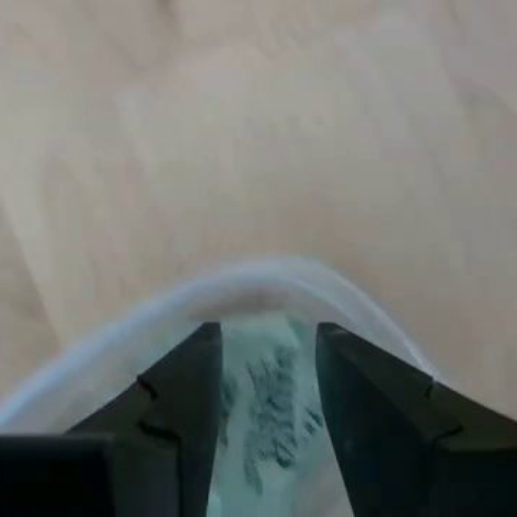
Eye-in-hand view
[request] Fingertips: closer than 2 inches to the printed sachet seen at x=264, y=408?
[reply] yep
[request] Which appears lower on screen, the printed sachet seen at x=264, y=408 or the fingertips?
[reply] the printed sachet seen at x=264, y=408
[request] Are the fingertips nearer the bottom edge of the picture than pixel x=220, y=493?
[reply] nope
